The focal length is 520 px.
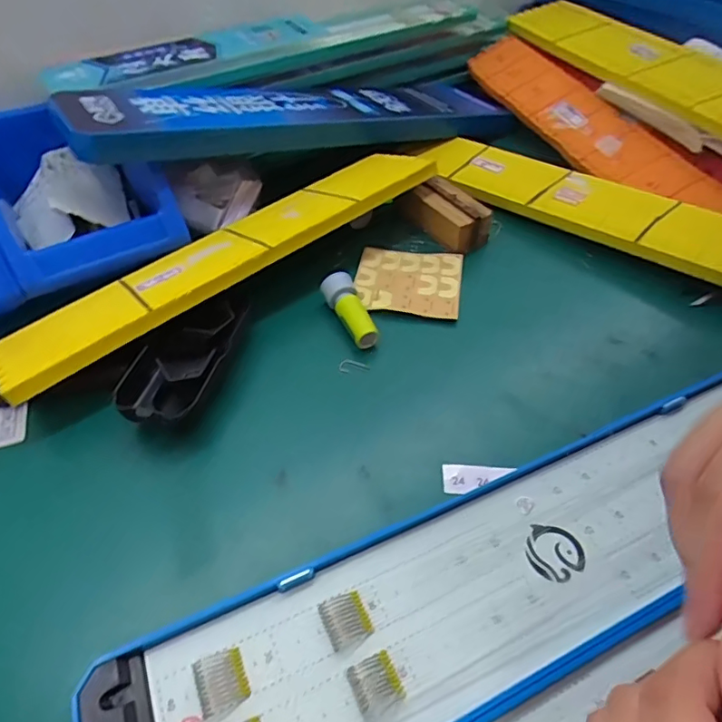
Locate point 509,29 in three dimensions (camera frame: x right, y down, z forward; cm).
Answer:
(18.7, -41.8, 65.5)

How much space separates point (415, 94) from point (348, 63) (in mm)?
79

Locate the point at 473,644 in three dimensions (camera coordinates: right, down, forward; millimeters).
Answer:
(51, 130, 238)

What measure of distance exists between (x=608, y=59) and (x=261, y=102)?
14.63 inches

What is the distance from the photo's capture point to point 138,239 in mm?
398

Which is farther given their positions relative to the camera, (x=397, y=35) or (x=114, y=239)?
(x=397, y=35)

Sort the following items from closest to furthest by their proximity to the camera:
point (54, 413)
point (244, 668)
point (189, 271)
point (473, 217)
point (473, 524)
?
point (244, 668) → point (473, 524) → point (54, 413) → point (189, 271) → point (473, 217)

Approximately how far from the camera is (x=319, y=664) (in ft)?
0.760

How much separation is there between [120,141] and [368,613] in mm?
342

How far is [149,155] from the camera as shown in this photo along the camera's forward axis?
38.9 cm

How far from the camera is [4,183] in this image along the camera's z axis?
1.506 ft

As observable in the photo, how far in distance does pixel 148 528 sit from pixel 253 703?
0.120 metres

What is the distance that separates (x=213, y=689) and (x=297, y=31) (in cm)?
54.4

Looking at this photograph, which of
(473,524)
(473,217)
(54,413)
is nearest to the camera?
(473,524)

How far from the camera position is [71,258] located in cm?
37.9

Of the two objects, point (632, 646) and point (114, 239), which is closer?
point (632, 646)

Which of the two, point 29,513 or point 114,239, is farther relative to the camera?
point 114,239

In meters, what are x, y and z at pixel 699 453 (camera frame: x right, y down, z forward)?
(0.107, 0.029, 0.165)

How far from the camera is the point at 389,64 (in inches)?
22.68

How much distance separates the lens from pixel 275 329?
0.394 metres

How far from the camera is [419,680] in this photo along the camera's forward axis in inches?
8.96

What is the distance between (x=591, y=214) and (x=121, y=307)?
1.222 ft

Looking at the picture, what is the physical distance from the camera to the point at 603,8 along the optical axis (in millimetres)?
636
